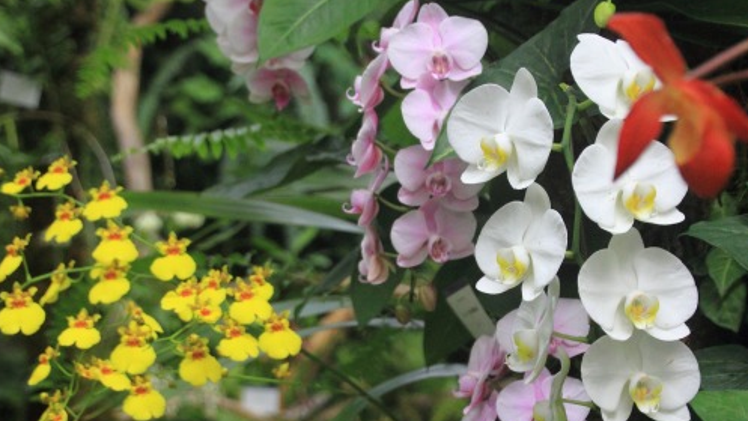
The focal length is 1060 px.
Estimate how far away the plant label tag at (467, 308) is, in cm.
111.7
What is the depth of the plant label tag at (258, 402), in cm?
177.7
